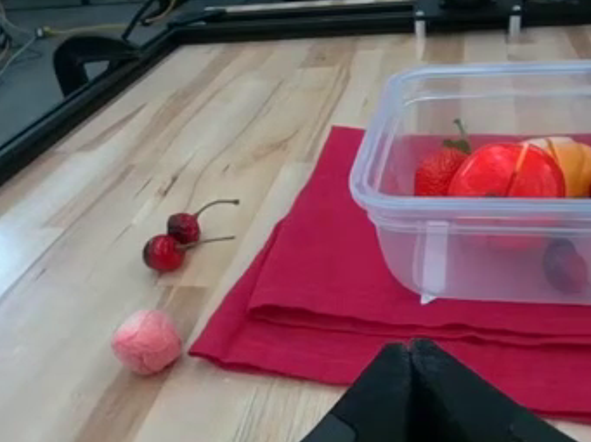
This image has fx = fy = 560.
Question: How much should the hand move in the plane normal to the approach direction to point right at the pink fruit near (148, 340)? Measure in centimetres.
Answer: Left: 11 centimeters / down: 7 centimeters.

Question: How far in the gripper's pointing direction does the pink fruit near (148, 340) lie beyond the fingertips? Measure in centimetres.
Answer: 14 centimeters.

